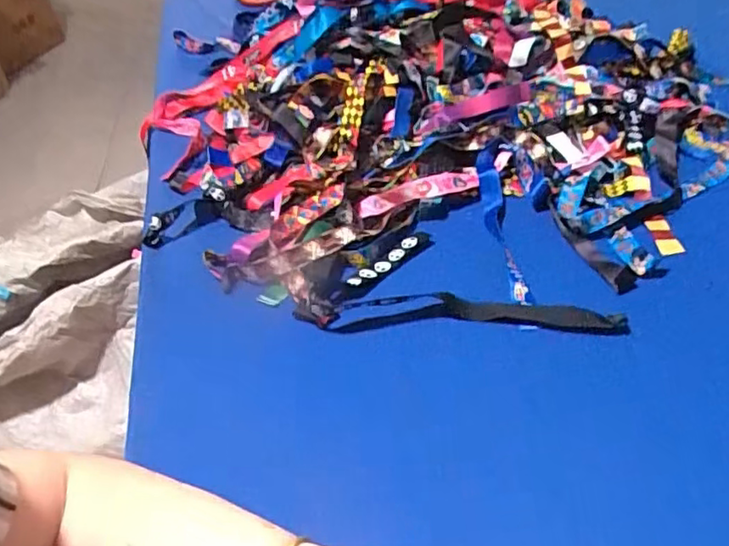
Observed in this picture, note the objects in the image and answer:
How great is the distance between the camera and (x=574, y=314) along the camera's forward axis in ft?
1.66

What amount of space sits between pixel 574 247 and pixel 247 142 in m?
0.36

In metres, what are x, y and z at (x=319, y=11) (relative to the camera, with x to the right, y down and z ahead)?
(-0.054, -0.317, 0.754)

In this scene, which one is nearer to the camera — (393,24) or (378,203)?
(378,203)

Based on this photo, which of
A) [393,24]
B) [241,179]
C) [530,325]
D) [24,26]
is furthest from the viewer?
[24,26]

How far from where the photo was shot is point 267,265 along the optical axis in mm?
549

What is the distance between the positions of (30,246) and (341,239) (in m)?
1.24

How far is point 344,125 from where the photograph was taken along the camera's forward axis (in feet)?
2.19

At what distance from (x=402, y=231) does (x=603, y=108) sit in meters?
0.28

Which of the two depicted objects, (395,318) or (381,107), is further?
(381,107)

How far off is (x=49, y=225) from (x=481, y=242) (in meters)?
1.34

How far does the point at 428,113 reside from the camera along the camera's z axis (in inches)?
26.78

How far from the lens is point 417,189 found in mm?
610

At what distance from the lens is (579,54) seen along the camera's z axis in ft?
2.37

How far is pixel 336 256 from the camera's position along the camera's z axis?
558 mm

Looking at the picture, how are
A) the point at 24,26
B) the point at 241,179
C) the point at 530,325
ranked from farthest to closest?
the point at 24,26 → the point at 241,179 → the point at 530,325

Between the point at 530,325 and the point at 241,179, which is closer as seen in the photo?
the point at 530,325

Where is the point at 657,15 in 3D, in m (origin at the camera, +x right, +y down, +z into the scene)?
(0.563, -0.495, 1.199)

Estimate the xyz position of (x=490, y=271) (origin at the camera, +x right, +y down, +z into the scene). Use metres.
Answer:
(0.111, -0.001, 0.546)

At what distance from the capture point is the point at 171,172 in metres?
0.69

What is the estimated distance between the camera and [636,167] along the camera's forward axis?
2.071 ft

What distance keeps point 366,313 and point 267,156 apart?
0.24 metres

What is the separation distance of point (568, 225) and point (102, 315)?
37.18 inches
